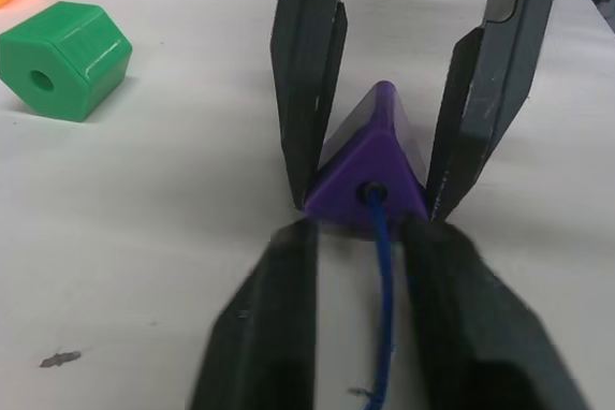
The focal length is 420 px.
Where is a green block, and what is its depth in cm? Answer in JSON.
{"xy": [62, 60], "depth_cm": 12.6}
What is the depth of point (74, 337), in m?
0.091
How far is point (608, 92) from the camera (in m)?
0.166
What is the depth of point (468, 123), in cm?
9.2
